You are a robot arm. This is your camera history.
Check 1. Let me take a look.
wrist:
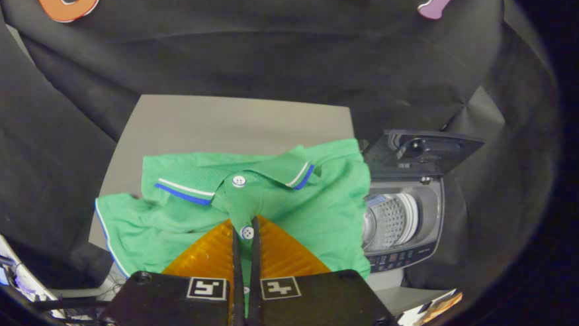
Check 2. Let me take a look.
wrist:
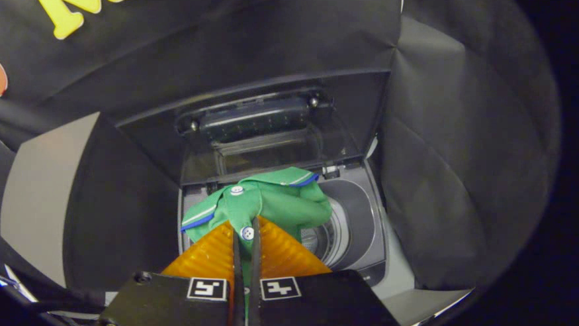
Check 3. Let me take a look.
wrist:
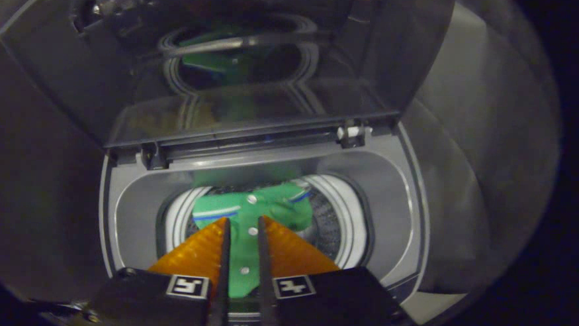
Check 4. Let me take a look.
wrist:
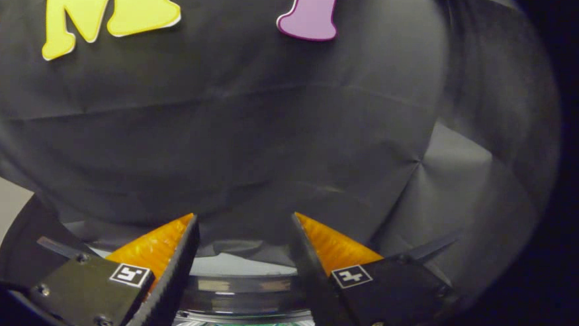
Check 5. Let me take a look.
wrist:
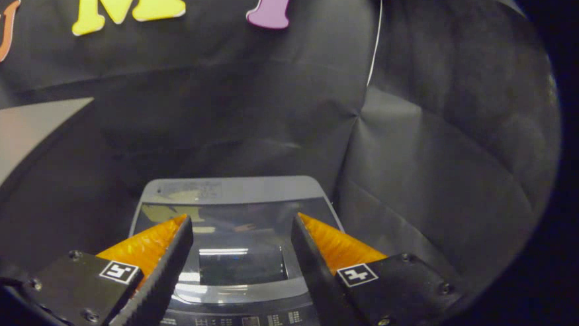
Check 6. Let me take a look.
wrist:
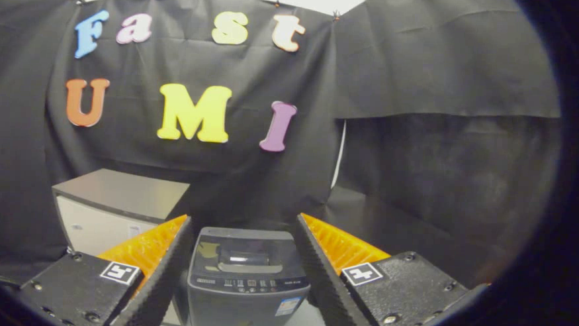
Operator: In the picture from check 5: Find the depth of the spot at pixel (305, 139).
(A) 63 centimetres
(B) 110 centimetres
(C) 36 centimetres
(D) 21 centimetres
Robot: A
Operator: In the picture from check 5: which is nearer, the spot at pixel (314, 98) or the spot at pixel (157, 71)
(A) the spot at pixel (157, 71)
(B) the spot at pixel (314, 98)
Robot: A
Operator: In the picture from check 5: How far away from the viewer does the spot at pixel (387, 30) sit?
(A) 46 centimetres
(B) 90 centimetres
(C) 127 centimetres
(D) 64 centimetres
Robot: A
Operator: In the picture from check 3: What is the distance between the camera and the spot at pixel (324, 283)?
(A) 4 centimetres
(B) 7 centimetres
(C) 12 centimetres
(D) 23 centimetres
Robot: B
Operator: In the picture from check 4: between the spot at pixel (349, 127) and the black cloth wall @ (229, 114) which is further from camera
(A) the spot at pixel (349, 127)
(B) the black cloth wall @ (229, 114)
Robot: A
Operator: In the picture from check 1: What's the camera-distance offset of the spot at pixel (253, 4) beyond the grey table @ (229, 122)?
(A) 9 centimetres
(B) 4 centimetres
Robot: A
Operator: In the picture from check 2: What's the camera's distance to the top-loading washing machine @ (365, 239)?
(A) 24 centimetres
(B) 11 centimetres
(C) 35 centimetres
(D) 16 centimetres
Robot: C
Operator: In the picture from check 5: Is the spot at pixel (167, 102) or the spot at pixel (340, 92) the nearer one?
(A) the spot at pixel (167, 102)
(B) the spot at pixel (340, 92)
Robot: A
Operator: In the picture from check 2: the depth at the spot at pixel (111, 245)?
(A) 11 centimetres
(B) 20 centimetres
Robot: B
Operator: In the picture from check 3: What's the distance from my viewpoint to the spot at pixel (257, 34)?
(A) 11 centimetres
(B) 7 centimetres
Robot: A
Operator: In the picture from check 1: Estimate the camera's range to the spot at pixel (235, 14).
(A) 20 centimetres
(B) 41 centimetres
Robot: B
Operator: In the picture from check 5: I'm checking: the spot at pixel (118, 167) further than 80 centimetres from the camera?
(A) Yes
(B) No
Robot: B
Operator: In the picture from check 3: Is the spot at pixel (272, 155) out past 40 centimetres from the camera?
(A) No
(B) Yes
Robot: A
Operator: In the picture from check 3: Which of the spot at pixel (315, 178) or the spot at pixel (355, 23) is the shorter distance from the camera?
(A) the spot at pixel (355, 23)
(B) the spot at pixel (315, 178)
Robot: A
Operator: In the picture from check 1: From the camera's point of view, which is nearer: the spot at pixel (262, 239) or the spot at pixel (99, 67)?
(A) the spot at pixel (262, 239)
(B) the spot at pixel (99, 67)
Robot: A
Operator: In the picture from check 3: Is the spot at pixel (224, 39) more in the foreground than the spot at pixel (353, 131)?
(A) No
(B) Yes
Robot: B
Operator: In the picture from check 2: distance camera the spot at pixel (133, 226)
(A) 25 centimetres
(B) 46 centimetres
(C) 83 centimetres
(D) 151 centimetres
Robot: A
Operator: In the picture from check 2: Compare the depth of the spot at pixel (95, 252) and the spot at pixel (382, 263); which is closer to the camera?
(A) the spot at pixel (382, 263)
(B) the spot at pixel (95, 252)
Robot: B
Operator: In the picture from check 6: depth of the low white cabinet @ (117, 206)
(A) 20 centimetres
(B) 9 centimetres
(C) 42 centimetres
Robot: C
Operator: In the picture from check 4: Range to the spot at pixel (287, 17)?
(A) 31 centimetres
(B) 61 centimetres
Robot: A
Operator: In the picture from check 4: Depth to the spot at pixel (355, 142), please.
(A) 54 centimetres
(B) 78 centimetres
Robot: A
